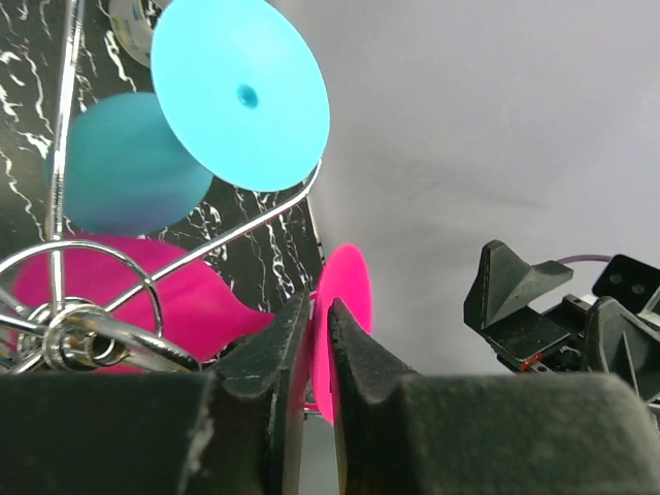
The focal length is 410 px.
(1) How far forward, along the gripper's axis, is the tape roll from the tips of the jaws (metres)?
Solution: 0.381m along the approach axis.
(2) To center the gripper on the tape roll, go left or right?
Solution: Should be left.
